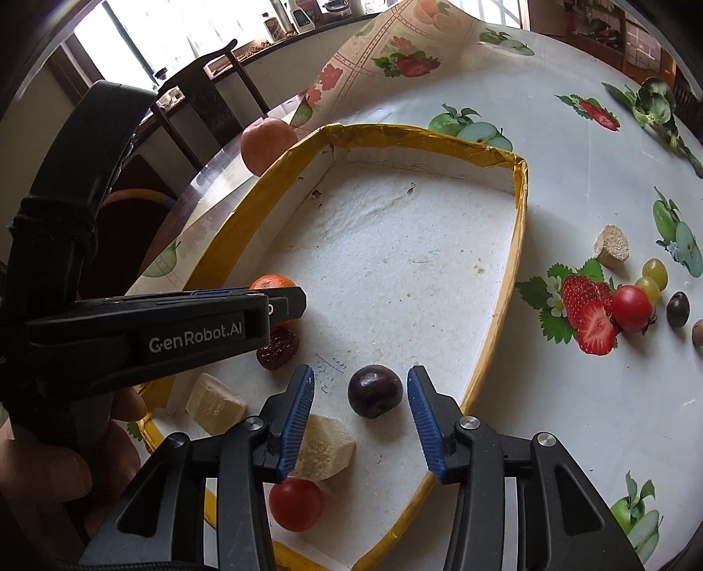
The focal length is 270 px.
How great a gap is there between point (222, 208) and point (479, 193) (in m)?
0.271

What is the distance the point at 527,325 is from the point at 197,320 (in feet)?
0.543

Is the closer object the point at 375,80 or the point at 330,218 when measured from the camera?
the point at 330,218

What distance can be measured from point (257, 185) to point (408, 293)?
5.66 inches

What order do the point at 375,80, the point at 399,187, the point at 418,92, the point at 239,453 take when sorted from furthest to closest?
the point at 375,80 → the point at 418,92 → the point at 399,187 → the point at 239,453

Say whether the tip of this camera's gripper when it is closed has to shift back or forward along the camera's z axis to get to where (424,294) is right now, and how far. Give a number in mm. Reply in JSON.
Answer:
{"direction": "forward", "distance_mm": 36}

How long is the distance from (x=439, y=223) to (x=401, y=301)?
0.068 meters

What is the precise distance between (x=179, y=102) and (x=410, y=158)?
1.060 metres

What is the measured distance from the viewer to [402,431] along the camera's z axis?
132 mm

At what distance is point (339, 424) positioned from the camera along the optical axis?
5.44 inches

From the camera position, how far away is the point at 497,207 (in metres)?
0.178

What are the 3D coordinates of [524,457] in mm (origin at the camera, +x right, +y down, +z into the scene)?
(52, 49, 63)

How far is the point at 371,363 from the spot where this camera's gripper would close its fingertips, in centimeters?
2.6

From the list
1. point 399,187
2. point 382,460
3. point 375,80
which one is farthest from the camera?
point 375,80

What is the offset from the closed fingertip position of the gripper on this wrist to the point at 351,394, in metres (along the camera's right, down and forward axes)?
(-0.005, 0.010, 0.002)

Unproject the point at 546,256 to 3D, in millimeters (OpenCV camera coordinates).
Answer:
(132, -32, 155)

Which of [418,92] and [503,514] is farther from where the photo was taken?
[418,92]

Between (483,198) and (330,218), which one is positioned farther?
(330,218)

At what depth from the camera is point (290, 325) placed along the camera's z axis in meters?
0.180

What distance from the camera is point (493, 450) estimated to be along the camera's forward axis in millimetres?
63

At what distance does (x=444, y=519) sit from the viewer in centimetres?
10.4

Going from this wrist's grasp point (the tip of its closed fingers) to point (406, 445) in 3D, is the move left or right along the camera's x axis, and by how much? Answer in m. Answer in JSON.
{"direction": "right", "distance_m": 0.024}

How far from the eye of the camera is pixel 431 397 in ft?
0.309

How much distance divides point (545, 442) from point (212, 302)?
0.109 meters

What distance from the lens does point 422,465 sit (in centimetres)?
12.1

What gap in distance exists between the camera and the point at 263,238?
21.2cm

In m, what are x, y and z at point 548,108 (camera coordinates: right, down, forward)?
(0.211, -0.215, 0.184)
